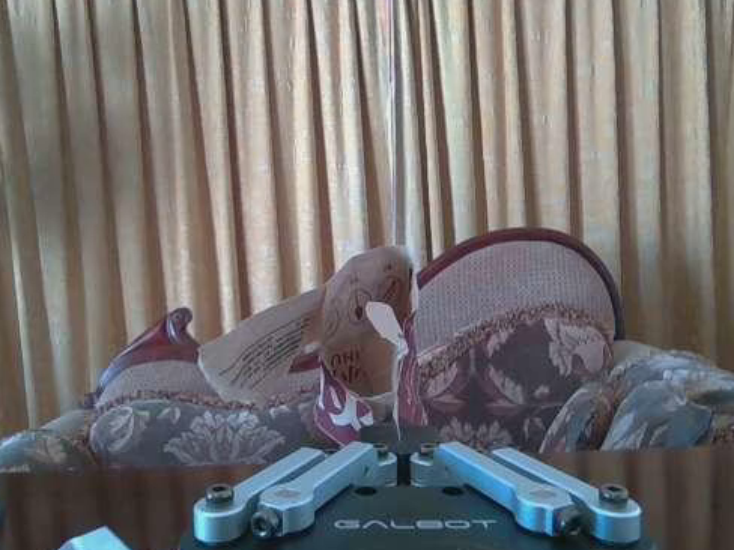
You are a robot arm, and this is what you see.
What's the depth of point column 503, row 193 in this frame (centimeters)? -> 236.4
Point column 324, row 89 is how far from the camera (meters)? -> 2.346
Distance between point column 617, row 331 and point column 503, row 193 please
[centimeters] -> 79.8
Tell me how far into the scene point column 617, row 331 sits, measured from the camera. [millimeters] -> 1781
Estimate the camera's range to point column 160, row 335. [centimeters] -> 187.3
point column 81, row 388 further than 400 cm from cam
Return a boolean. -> False
